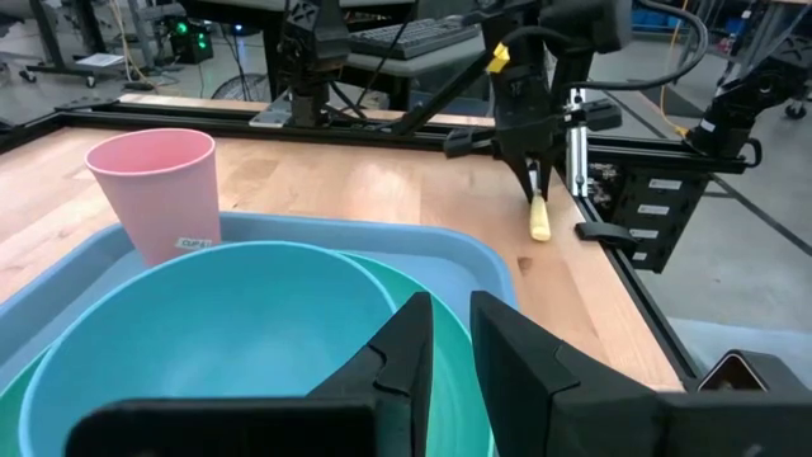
- Answer with one object name: which is closer to the gripper's fingertips, the teal bowl at column 241, row 321 or the light-blue tray at column 458, row 267? Answer in JSON.
- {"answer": "teal bowl"}
- What horizontal direction, left or right, takes the light-blue tray at column 458, row 267 to the pink cup at column 154, row 192 in this picture? Answer in JSON.
- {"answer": "left"}
- Moving the pink cup at column 154, row 192 toward the light-blue tray at column 458, row 267: up or down, as seen in the picture? Answer in JSON.
- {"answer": "down"}
